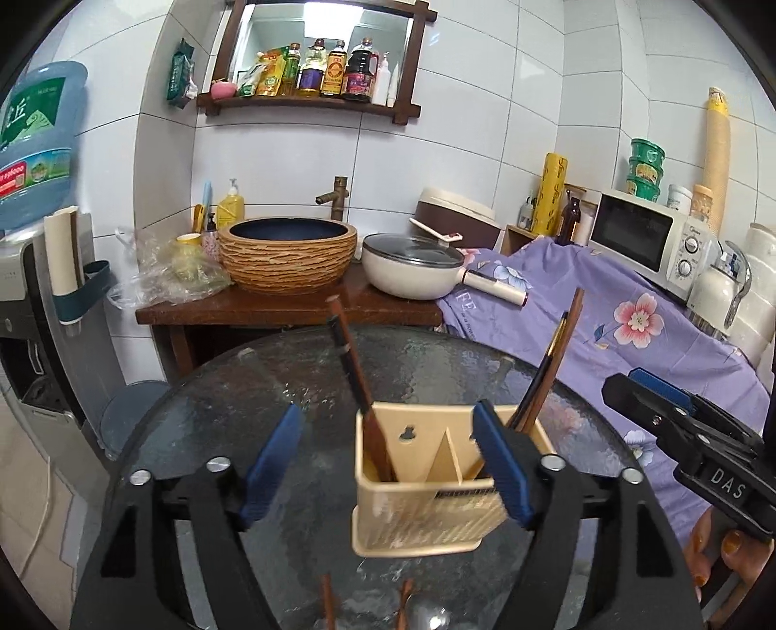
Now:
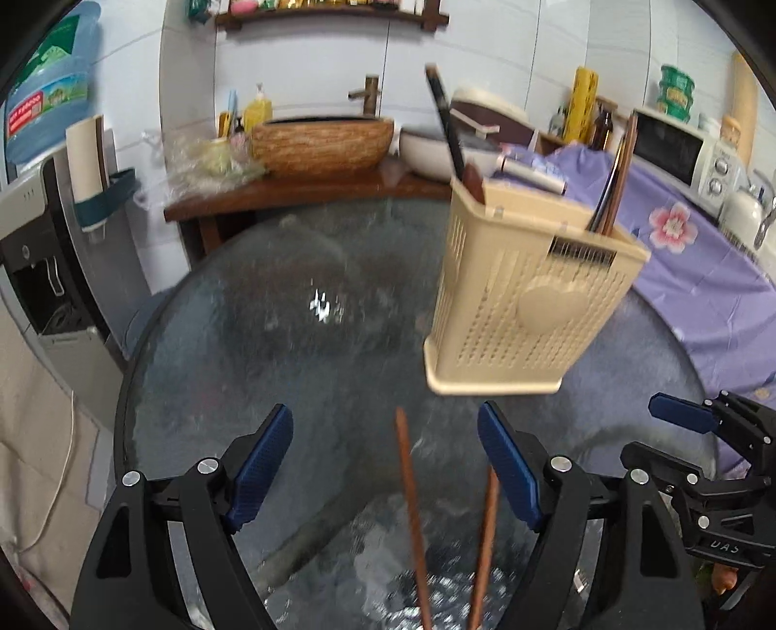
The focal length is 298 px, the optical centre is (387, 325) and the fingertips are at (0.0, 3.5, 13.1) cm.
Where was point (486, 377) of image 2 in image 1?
[404, 547]
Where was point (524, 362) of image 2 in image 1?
[435, 539]
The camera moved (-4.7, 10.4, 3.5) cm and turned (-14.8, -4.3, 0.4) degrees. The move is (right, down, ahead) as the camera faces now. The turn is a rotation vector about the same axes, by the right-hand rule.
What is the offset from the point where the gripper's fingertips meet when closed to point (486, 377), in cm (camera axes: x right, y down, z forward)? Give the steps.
In image 1: (404, 547)
Lens distortion: too large to triangulate
Estimated depth ≈ 23.4 cm
Right of the camera ≈ 8.2 cm
Down from the camera ≈ 4.3 cm
Offset = (right, down, depth) - fingertips = (8.2, 4.3, 23.4) - (0.0, 3.5, 13.1) = (8.2, 0.8, 10.3) cm
Between the fingers? no
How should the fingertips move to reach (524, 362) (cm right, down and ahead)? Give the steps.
In image 1: (435, 539)
Lens distortion: too large to triangulate
Estimated depth ≈ 22.0 cm
Right of the camera ≈ 11.0 cm
Down from the camera ≈ 2.9 cm
Offset = (right, down, depth) - fingertips = (11.0, 2.9, 22.0) - (0.0, 3.5, 13.1) = (11.0, -0.6, 8.9) cm
Between the fingers? no
